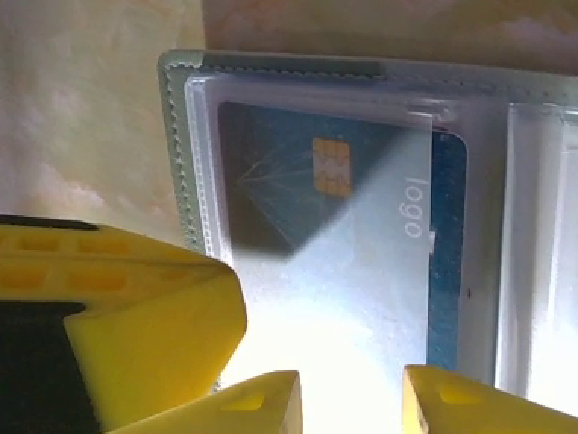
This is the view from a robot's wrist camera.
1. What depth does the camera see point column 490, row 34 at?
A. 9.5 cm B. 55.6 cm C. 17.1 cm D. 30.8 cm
A
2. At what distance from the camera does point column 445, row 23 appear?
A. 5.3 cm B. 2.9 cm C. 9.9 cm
C
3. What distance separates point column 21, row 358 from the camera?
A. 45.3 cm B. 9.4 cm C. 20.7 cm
B
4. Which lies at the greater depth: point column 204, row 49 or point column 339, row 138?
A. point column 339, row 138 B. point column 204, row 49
B
